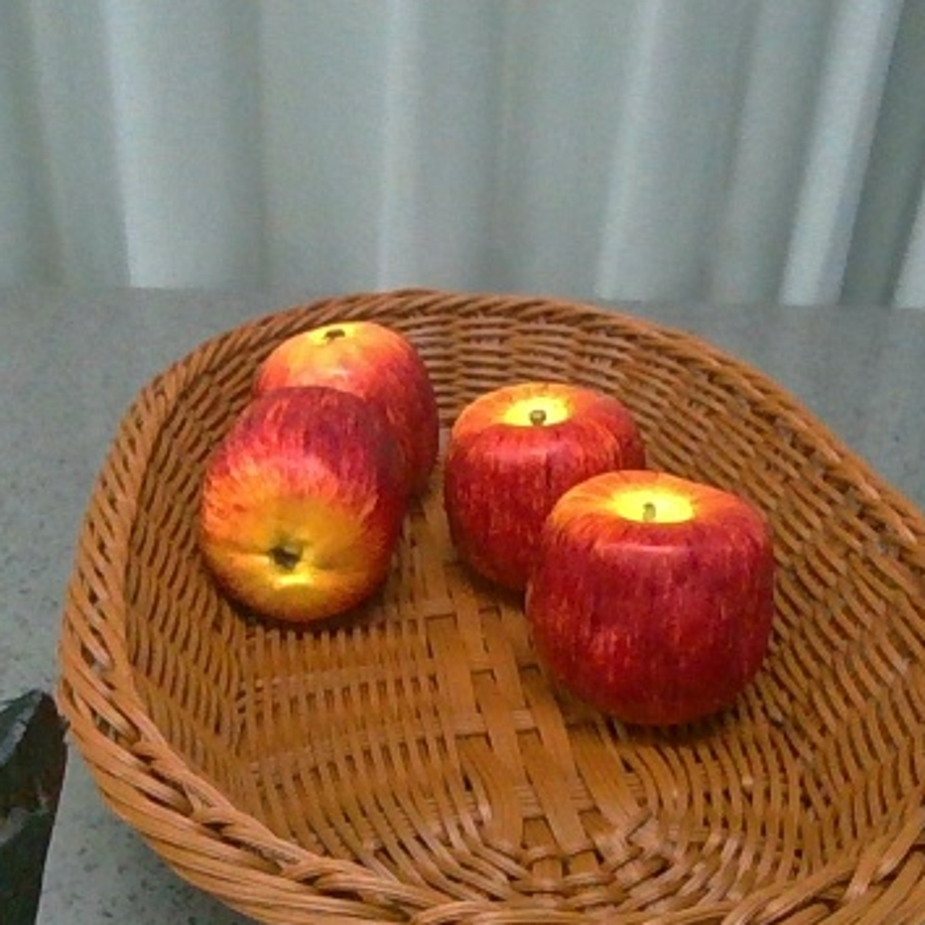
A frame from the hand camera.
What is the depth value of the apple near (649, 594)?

About 10.8 inches.

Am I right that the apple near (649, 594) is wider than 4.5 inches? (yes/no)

No.

